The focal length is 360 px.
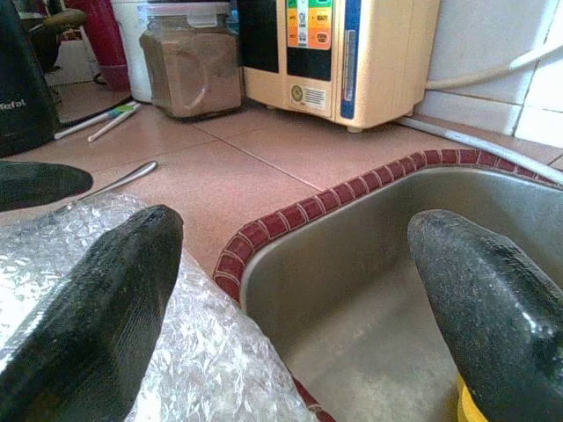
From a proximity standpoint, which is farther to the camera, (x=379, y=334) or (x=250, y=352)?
(x=379, y=334)

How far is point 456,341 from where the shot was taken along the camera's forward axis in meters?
0.076

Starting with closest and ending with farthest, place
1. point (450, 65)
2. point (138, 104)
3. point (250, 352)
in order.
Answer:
point (250, 352)
point (450, 65)
point (138, 104)

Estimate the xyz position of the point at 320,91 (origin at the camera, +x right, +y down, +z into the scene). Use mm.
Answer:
(45, -127, 396)

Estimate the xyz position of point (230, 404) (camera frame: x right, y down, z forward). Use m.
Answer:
(-0.015, 0.059, 0.104)

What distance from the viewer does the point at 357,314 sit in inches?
14.29

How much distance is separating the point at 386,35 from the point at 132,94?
0.423 metres

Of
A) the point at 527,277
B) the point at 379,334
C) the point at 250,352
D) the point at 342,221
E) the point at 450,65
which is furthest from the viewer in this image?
the point at 450,65

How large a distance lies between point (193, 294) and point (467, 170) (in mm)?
329

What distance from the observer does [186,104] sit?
458mm

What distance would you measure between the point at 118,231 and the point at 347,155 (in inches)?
12.49

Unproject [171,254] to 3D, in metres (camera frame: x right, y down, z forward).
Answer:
(-0.028, 0.013, 0.089)

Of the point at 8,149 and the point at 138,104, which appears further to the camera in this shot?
the point at 138,104

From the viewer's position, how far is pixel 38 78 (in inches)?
16.09

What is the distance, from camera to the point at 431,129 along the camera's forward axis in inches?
16.25

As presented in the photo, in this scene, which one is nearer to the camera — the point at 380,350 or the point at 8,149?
the point at 380,350

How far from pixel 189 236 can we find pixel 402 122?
0.313m

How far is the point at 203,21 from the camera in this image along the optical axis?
430 mm

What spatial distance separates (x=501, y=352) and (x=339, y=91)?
349mm

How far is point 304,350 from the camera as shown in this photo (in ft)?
1.086

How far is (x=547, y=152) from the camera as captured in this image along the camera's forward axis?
0.367m

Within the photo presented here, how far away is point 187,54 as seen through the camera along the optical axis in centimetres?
43.6

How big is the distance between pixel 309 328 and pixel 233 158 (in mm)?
187
